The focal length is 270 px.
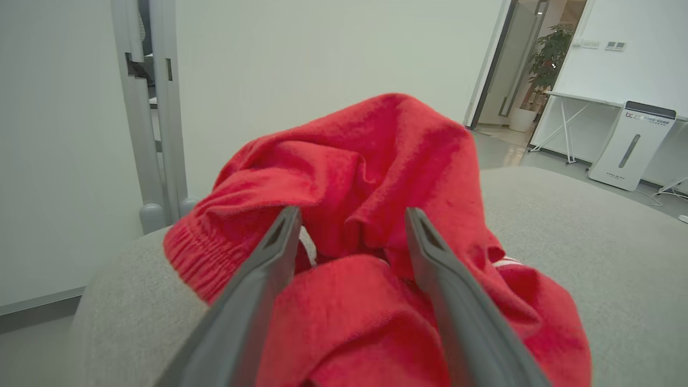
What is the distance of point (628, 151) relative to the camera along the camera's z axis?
6.466 ft

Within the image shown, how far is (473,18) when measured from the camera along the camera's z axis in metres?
0.807

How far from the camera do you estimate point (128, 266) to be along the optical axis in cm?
23.7

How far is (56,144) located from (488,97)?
3.889 meters

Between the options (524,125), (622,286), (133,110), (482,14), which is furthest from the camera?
(524,125)

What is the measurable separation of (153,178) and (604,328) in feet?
2.229

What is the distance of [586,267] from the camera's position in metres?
0.309

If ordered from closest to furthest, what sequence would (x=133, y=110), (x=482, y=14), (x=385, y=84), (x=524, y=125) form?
(x=133, y=110)
(x=385, y=84)
(x=482, y=14)
(x=524, y=125)

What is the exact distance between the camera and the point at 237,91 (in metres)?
0.523

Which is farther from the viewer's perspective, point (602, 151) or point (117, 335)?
point (602, 151)

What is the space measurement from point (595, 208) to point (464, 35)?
628 millimetres

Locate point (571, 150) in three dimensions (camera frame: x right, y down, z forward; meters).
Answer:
(2.311, -0.421, 2.586)

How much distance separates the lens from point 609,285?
0.283 metres

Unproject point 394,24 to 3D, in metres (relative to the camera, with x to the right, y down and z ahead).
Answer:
(0.129, -0.424, 0.654)

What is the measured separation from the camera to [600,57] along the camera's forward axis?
2.253 meters

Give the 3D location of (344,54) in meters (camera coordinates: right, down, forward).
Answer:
(0.003, -0.327, 0.617)

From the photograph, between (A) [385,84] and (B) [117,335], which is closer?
(B) [117,335]

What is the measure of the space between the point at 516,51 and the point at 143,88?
405.5 cm

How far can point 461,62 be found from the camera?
2.845 ft

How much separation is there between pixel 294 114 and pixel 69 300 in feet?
2.062

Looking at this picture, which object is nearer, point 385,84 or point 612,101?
point 385,84

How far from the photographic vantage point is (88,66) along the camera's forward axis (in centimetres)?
38.3

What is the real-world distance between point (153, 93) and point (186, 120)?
2.60 inches
